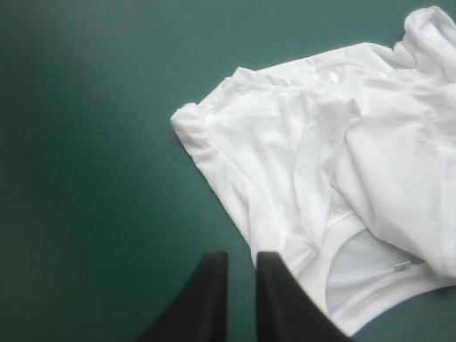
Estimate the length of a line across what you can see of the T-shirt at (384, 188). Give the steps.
Physical span ≈ 26.7 cm
Edge pixels: (336, 49), (420, 293)
Span in the image = √((420 − 336)² + (293 − 49)²) = 258 px
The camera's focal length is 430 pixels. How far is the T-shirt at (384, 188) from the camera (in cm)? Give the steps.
Depth = focal length × physical span ÷ span in the image = 430 × 26.7 ÷ 258 = 44.5 cm
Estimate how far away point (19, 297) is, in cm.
43.3
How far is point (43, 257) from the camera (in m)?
0.445
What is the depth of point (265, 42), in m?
0.509
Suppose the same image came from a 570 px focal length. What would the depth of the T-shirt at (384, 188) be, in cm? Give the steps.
Depth = focal length × physical span ÷ span in the image = 570 × 26.7 ÷ 258 = 59.0 cm
